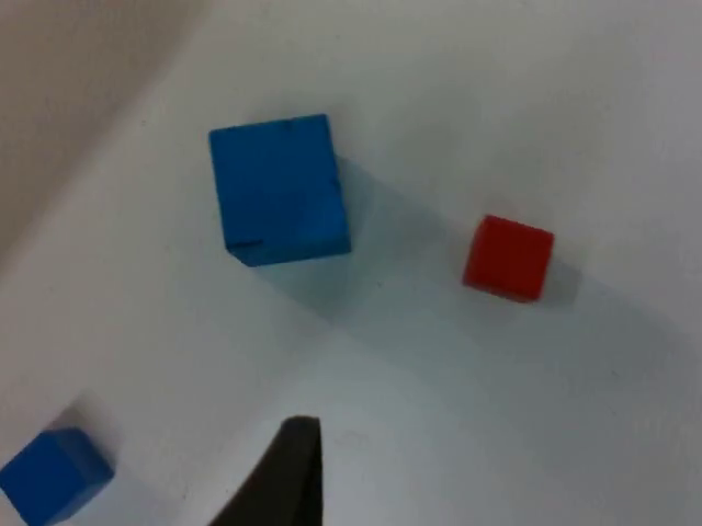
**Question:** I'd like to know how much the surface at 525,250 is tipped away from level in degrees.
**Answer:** 2

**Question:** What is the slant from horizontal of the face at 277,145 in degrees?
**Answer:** 1

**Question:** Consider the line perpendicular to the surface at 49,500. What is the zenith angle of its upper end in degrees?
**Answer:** 3

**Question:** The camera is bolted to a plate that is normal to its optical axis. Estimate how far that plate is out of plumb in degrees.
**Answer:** 80

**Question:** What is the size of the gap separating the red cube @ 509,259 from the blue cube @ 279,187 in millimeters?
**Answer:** 50

